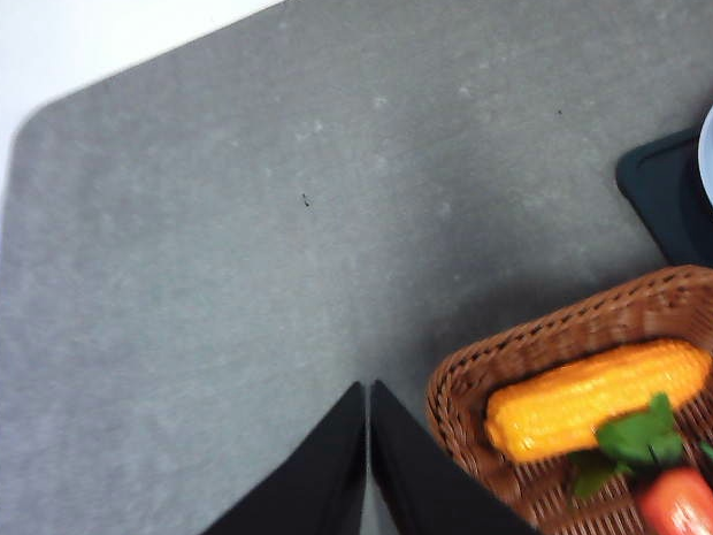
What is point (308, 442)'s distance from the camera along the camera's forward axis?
0.314 feet

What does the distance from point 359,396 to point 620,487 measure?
274 millimetres

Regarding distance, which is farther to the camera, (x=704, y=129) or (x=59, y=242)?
(x=59, y=242)

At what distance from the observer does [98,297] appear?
52.2 centimetres

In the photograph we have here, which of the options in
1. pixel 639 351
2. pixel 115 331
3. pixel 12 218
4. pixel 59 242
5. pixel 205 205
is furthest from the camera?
pixel 12 218

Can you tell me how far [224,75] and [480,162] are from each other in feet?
1.082

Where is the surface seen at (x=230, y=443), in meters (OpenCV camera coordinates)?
(-0.099, 0.139, 0.418)

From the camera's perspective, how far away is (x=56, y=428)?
0.470 meters

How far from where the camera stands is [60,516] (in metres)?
0.432

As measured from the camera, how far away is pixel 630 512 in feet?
1.014

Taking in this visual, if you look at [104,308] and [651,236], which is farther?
[104,308]

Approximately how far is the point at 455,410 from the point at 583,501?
0.097 metres

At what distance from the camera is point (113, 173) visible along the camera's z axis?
1.952ft

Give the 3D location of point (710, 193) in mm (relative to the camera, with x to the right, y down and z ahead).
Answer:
(246, -51, 358)

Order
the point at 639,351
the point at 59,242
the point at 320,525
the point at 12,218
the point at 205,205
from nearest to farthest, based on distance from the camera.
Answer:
the point at 320,525
the point at 639,351
the point at 205,205
the point at 59,242
the point at 12,218

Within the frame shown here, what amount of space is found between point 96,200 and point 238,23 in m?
0.273

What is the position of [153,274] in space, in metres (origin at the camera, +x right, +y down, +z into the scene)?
(-0.196, 0.007, 0.515)

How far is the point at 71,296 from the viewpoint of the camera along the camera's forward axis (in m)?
0.533

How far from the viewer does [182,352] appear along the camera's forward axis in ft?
1.533

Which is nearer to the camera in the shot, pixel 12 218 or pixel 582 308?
pixel 582 308

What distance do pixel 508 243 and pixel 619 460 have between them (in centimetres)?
18.2

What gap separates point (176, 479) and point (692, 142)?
48.7 cm

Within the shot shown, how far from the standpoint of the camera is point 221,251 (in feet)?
1.652
